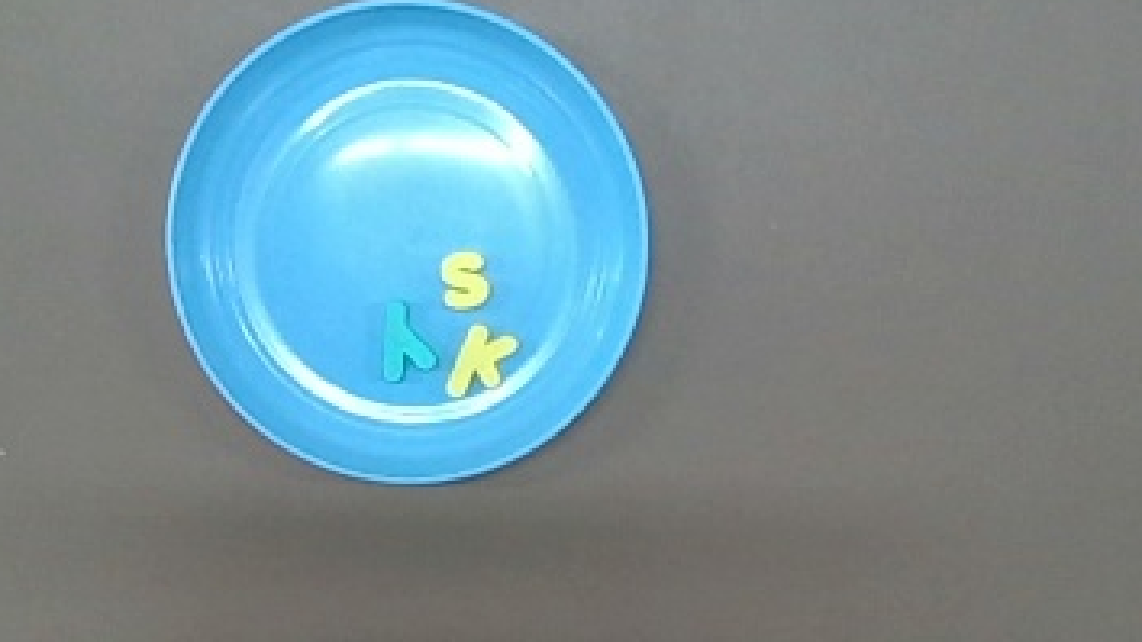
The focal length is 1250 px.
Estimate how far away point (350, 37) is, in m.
0.511
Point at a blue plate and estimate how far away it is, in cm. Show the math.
Position in the image: (256, 159)
Endpoints: (166, 240), (650, 240)
Size in pixels = 650 - 166 = 484 px
True size ≈ 19.8 cm
Depth = focal length × true size / size in pixels = 1250 × 19.8 / 484 = 51.1 cm
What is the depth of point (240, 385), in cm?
52.4
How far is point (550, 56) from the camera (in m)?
0.494
